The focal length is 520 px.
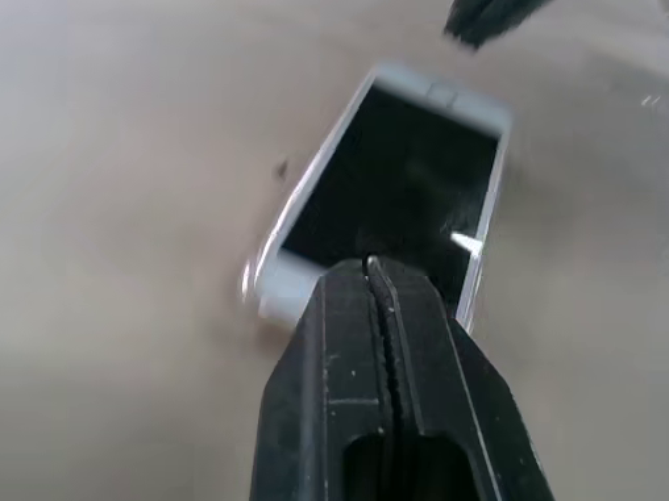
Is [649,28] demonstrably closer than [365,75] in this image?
No

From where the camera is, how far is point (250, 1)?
0.228m

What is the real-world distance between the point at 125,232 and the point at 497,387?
0.347ft

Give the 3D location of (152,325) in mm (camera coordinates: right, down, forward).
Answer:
(-43, 18, 120)

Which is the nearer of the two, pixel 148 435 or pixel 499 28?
pixel 148 435

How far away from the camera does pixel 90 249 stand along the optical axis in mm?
129

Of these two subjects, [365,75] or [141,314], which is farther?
[365,75]

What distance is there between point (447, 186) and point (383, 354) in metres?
0.115

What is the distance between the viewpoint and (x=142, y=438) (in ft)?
0.337

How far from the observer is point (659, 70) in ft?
0.973

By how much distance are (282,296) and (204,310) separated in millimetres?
19

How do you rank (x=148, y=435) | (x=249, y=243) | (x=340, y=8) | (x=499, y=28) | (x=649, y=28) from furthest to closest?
1. (x=649, y=28)
2. (x=340, y=8)
3. (x=499, y=28)
4. (x=249, y=243)
5. (x=148, y=435)

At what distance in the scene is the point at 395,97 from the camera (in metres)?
0.196

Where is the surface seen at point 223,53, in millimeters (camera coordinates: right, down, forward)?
(-42, -75, 198)

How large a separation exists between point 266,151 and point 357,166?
2.9 cm

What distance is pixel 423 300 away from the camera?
73mm

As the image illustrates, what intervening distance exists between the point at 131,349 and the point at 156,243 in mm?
31

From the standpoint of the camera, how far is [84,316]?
0.117 meters

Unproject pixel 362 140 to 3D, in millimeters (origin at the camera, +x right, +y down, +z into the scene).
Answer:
(9, -37, 176)

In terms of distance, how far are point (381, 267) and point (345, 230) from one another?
0.222 ft

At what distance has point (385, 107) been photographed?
19.1 cm

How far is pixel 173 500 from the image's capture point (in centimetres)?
9.5

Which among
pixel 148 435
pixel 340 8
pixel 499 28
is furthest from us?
pixel 340 8
